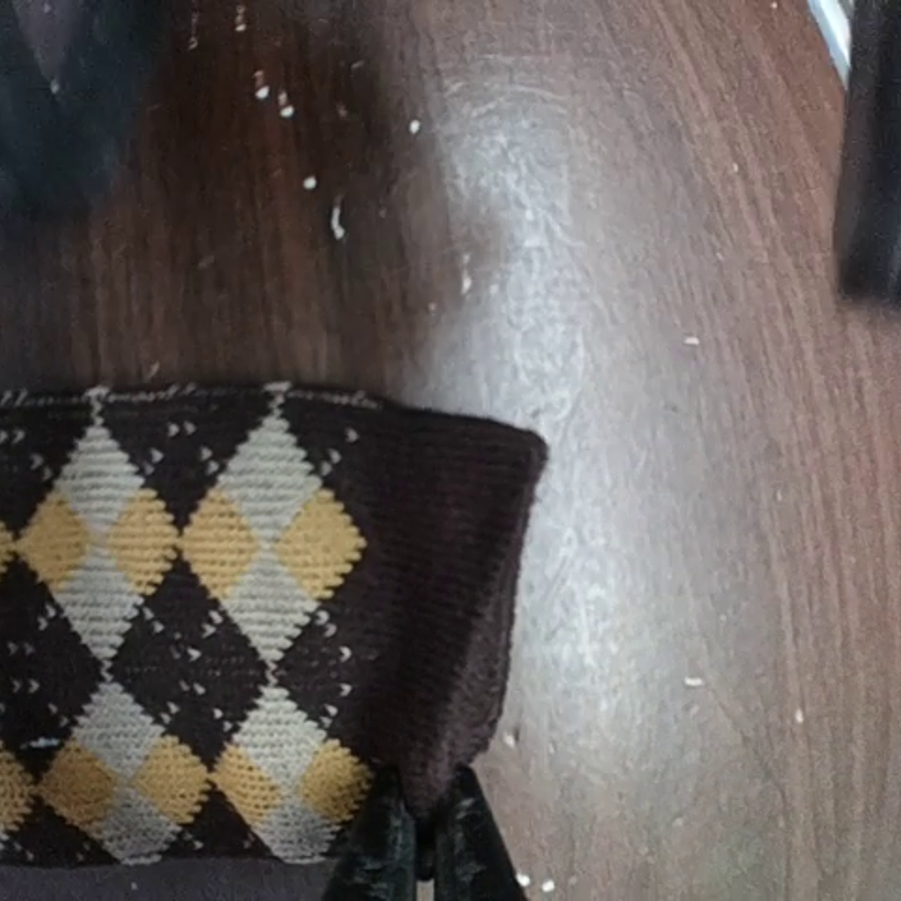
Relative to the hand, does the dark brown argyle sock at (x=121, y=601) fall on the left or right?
Left, judging by the image.

